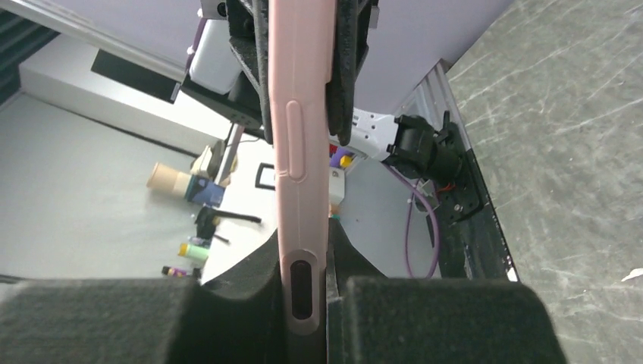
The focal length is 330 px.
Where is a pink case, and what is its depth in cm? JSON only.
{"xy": [300, 18], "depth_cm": 6.5}
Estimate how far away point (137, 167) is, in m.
3.036
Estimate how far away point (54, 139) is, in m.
2.831
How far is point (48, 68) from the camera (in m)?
2.871
